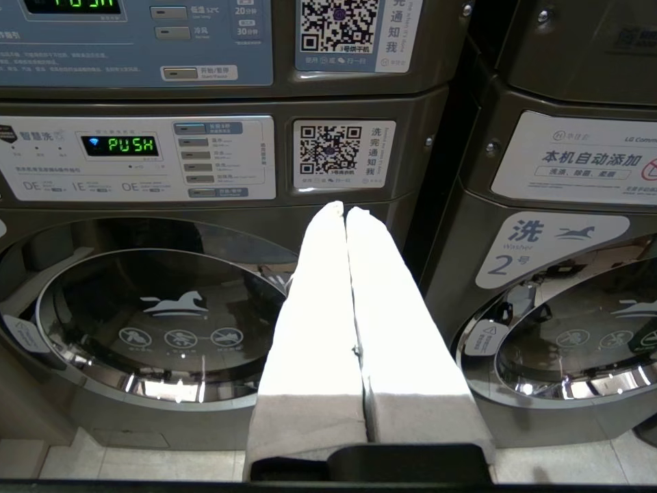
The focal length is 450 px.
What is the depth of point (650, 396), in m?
0.93
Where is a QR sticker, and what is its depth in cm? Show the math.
Location: (338, 21)
Endpoints: (300, 26), (376, 26)
Apparent size = 376 - 300 = 76 px
Actual size ≈ 6.3 cm
Depth = focal length * actual size / apparent size = 450 * 6.3 / 76 = 37.3 cm
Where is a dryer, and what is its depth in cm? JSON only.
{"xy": [581, 279], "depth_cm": 62.8}
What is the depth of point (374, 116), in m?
0.44
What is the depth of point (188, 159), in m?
0.46
